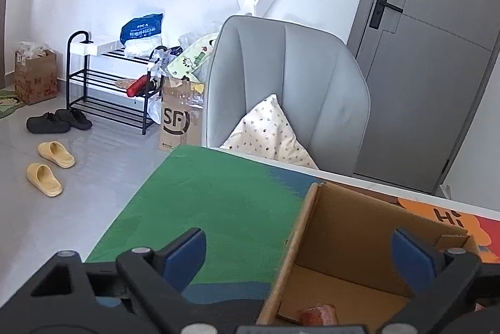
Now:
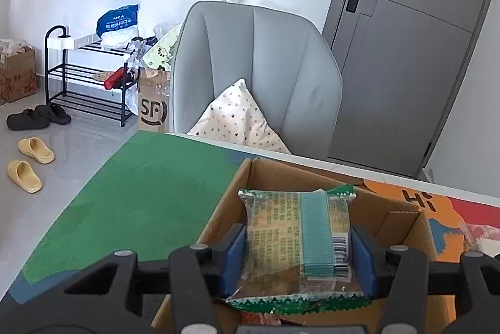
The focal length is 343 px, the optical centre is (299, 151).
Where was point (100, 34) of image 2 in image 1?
[124, 42]
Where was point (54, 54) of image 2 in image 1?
[76, 59]
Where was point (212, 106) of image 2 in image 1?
[244, 121]
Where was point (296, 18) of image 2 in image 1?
[326, 35]
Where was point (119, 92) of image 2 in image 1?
[141, 100]
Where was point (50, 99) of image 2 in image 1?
[70, 103]
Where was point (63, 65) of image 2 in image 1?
[84, 70]
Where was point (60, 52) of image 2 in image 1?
[82, 58]
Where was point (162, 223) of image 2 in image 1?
[214, 238]
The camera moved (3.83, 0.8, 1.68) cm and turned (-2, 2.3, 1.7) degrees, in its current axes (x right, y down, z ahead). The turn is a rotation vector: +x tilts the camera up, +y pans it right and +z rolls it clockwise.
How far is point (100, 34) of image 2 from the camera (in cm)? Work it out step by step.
Same point in image 1: (124, 42)
Lens distortion: too large to triangulate
Estimated depth: about 158.3 cm
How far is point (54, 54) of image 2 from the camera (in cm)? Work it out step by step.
Same point in image 1: (76, 59)
Lens distortion: too large to triangulate
Estimated depth: about 168.8 cm
